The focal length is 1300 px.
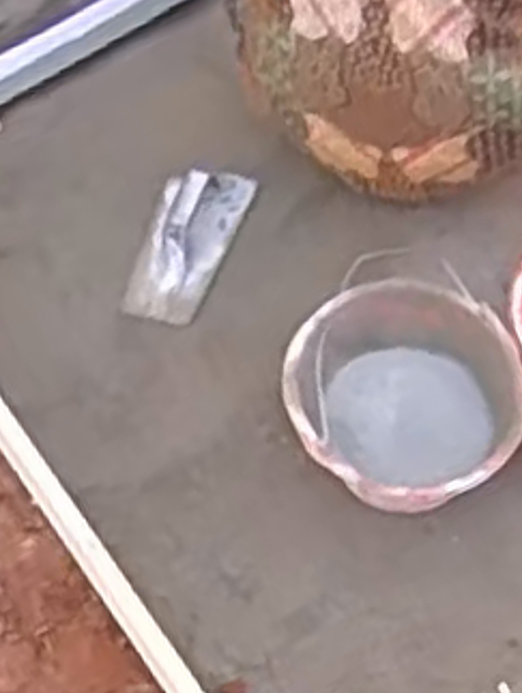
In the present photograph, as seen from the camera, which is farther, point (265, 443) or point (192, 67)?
point (192, 67)

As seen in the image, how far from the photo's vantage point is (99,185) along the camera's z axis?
1734mm

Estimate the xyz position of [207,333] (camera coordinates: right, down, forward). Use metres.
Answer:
(-0.063, -0.014, 1.585)

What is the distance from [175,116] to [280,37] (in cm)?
35.0

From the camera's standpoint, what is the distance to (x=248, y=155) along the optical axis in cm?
173.5

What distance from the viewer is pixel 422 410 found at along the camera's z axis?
1.407m

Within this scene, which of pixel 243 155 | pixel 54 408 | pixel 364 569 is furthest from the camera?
pixel 243 155

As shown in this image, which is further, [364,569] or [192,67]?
[192,67]

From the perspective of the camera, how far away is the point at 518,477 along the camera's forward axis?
4.856 feet

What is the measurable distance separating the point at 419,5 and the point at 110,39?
1.926 feet

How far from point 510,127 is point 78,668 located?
2.520 ft

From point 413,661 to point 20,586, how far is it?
0.476 meters

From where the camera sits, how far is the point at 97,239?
1684mm

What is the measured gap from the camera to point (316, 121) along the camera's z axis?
150.9 centimetres

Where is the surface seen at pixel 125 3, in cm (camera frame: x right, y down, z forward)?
(-17.3, -44.6, 182.3)

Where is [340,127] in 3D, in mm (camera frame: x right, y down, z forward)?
(91, -242, 1502)

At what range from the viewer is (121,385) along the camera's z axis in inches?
60.83

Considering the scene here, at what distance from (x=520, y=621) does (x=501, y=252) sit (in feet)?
1.584

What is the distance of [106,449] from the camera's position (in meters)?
1.496

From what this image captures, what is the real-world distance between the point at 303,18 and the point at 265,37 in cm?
7.4

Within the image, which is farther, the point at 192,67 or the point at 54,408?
the point at 192,67

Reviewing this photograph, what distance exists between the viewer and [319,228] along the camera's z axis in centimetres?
173.6

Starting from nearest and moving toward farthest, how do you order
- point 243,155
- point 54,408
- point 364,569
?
point 364,569
point 54,408
point 243,155
